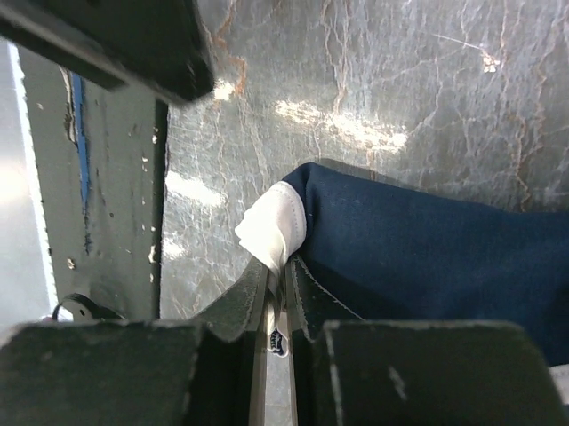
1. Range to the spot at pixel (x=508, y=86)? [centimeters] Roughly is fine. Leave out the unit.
10
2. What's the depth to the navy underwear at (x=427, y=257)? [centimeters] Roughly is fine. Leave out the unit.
11
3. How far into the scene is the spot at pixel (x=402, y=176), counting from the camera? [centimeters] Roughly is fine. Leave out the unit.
12
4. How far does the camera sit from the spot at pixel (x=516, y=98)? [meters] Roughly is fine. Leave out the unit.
0.10
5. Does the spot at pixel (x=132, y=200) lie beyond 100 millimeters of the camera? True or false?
true
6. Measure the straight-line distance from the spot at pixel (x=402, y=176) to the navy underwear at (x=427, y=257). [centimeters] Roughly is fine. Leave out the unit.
3
